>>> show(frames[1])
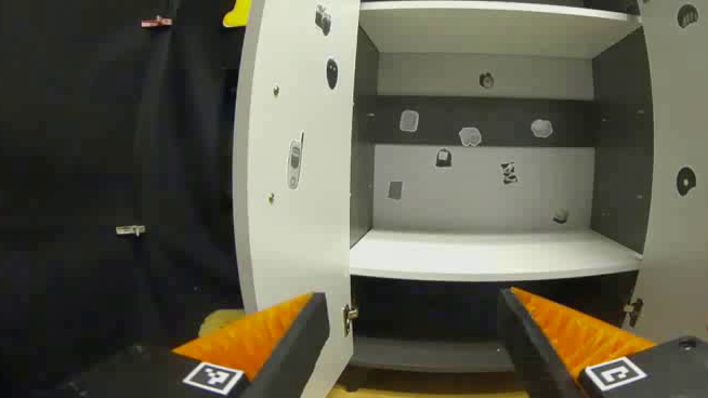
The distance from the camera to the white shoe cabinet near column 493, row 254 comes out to 0.529 m.
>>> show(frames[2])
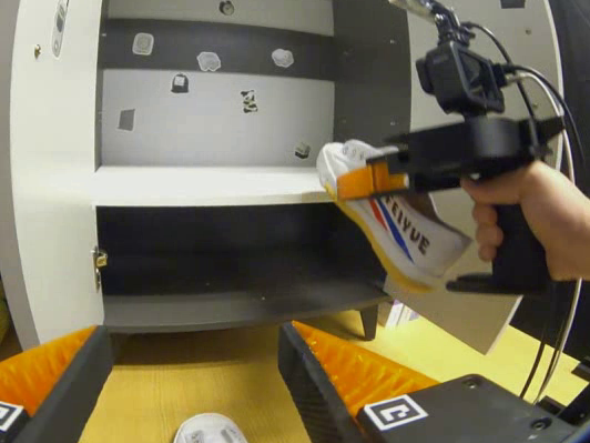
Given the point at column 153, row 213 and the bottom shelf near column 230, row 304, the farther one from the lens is the point at column 153, row 213.
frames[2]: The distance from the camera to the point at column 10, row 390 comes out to 0.075 m.
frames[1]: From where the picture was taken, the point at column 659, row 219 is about 0.338 m away.
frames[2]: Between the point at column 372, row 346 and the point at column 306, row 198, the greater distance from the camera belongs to the point at column 372, row 346.
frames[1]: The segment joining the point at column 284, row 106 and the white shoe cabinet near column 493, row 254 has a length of 0.424 m.
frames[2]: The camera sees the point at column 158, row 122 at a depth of 0.603 m.
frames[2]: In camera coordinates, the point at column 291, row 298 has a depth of 0.560 m.
